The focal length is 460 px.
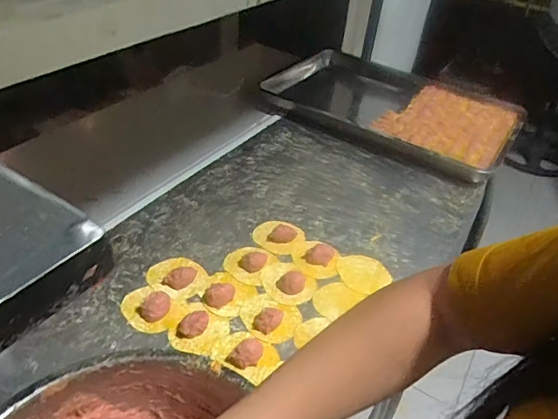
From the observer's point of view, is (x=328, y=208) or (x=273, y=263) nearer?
(x=273, y=263)

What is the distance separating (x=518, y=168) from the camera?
2390mm

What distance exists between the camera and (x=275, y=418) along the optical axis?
323 mm

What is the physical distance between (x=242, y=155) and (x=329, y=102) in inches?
20.34

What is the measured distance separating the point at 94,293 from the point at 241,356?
229 mm

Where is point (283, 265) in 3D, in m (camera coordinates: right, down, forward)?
(0.007, 0.086, 0.716)

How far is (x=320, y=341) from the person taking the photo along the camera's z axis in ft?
1.16

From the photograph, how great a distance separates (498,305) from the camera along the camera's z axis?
0.30m

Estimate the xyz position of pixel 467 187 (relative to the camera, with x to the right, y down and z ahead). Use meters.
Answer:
(0.373, -0.044, 0.916)

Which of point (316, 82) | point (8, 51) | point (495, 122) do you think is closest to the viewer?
point (8, 51)

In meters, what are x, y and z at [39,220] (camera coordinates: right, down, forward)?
(-0.163, 0.008, 0.316)

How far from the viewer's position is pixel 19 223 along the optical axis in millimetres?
311

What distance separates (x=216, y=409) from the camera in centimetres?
45.4

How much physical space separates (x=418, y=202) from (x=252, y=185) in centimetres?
31.2

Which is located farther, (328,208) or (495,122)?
(495,122)

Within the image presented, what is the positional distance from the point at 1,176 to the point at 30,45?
0.903ft

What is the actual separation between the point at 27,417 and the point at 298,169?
0.64 metres

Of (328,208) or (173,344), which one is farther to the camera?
(328,208)

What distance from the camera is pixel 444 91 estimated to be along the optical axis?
1.12m

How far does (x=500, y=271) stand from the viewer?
297 millimetres

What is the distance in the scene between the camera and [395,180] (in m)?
0.92

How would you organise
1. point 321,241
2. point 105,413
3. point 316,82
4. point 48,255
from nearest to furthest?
point 48,255 < point 105,413 < point 321,241 < point 316,82

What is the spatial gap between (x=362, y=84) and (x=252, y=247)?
76.1cm
